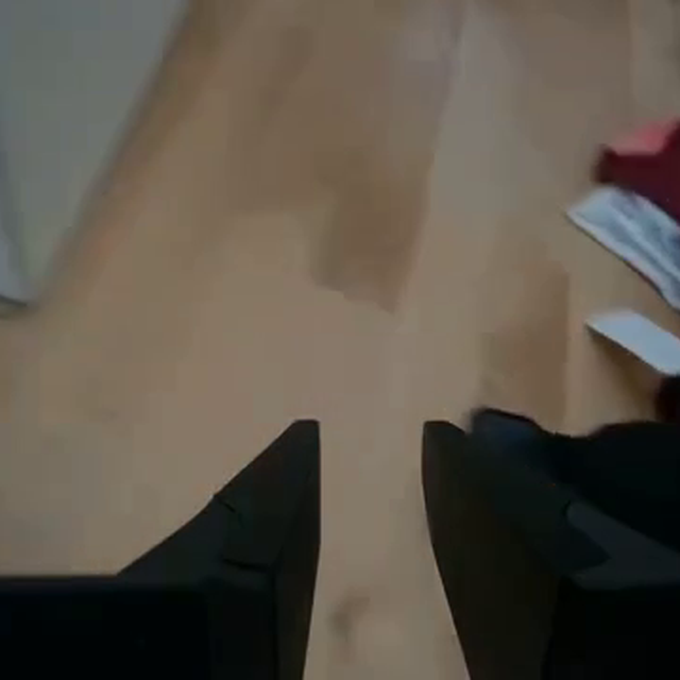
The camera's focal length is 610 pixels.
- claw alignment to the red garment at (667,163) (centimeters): 18.9 right, 3.6 up
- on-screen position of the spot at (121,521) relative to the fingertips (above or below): below
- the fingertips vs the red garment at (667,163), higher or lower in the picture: lower
